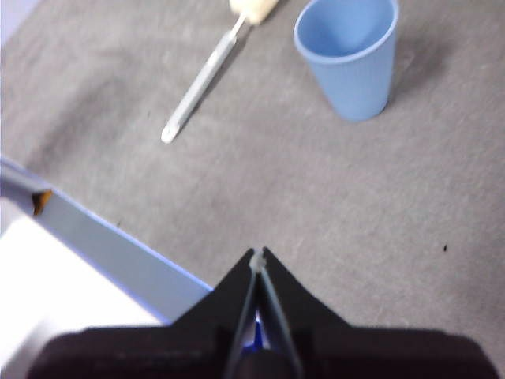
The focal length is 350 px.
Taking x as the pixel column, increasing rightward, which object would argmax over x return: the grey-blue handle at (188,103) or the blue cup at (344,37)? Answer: The blue cup.
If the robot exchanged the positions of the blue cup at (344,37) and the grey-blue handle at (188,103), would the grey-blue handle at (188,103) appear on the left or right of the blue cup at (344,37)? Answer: Right.
